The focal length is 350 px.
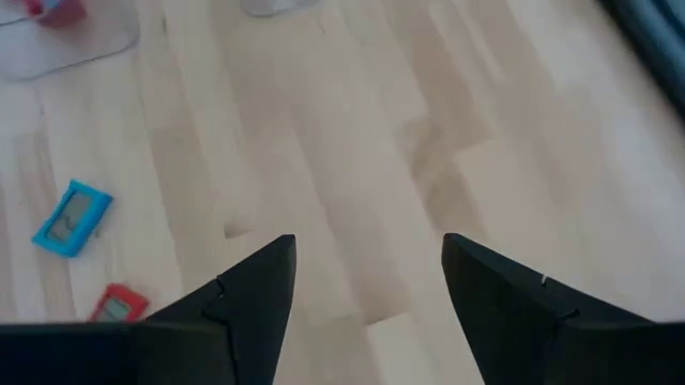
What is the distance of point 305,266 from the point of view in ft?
1.041

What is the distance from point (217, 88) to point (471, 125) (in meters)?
0.267

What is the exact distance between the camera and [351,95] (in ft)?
1.196

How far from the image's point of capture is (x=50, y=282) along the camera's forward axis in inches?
12.18

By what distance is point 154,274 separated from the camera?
0.313m

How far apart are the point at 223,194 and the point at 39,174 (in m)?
0.182

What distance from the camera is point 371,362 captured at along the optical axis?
29.8 centimetres

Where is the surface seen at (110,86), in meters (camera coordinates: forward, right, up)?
(0.361, -0.242, 0.110)

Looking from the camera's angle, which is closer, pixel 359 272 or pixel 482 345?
pixel 482 345

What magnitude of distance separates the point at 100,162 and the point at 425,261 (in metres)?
0.330

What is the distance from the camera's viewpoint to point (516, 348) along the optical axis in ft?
0.229

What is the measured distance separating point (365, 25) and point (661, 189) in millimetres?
349

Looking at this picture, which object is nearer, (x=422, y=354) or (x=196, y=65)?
(x=422, y=354)

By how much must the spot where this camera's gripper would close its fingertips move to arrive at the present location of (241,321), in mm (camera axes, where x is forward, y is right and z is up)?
(-46, -29, -5)

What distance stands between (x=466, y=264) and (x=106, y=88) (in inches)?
16.08

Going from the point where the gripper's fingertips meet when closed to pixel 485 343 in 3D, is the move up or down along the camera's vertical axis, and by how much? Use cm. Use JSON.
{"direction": "down", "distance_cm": 1.8}

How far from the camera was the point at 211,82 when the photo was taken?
36.5 cm

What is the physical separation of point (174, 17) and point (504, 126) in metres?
0.378

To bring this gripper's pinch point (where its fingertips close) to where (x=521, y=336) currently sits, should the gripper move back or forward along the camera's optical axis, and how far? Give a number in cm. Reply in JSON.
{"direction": "back", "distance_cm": 4.1}

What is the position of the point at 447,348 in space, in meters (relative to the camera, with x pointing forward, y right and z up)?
(0.302, 0.093, -0.137)

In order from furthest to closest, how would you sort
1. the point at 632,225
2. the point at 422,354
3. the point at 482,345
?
the point at 632,225 → the point at 422,354 → the point at 482,345

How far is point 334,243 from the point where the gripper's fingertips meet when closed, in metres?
0.217

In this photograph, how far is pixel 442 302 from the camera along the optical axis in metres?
0.312

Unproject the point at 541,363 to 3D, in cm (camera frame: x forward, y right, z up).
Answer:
(6.3, 3.7, -3.1)

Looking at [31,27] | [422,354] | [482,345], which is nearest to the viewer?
[482,345]

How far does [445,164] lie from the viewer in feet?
1.137

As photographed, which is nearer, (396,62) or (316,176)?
(316,176)
